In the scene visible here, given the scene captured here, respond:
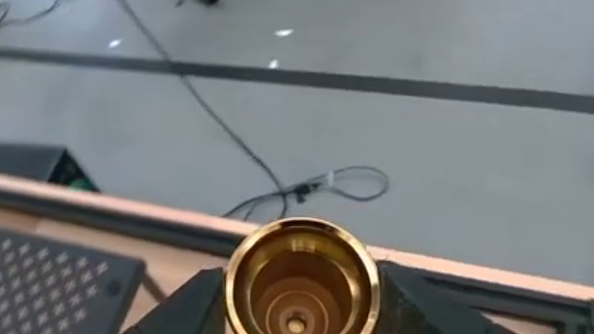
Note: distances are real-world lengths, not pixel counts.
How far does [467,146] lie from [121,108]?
121.8 cm

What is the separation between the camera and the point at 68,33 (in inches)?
83.20

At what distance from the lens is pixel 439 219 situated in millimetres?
1390

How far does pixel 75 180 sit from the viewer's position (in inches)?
42.36

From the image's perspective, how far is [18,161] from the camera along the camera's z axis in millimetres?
1027

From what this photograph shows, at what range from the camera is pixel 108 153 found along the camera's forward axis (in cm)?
168.3

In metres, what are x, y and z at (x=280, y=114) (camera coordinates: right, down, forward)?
(-0.061, -0.177, 1.685)

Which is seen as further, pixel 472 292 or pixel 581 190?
pixel 581 190

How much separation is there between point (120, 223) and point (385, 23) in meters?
1.613

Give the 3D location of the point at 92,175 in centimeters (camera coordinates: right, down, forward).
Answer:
(-71.4, 3.1, 163.2)

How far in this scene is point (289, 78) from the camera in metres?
1.782

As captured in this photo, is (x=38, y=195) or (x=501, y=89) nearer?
(x=38, y=195)

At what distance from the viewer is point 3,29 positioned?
220.5 cm

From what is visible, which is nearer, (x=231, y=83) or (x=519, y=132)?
(x=519, y=132)

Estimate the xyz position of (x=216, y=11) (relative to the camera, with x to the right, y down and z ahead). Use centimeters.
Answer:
(-34.4, -65.0, 205.9)

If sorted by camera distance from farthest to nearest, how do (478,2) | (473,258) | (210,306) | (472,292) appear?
(478,2) > (473,258) > (472,292) > (210,306)

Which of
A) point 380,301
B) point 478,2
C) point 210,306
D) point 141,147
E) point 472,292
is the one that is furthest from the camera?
point 478,2

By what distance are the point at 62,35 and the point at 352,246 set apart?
235.8 centimetres

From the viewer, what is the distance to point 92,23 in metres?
2.138

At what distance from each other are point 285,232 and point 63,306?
0.791ft

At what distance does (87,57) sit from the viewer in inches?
78.77

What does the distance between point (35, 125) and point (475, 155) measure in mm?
1580

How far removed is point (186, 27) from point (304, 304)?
81.28 inches
